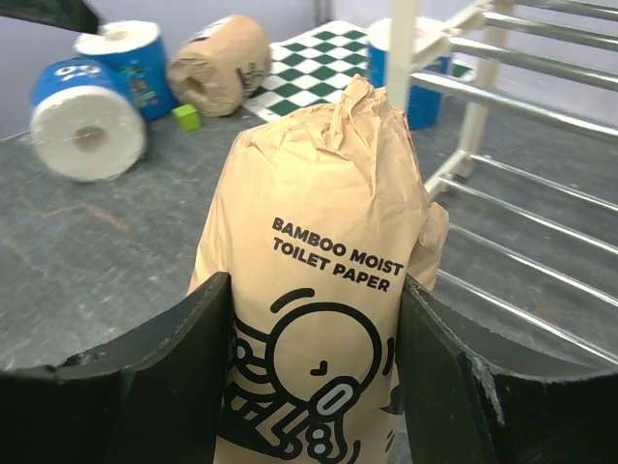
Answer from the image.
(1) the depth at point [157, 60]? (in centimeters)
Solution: 55.9cm.
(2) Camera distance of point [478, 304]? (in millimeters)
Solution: 355mm.
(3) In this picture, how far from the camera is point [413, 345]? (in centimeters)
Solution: 10.9cm.
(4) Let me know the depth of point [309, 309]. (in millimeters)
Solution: 122mm.
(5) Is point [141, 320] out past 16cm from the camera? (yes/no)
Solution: Yes.
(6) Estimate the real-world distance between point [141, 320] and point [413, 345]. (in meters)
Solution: 0.311m.
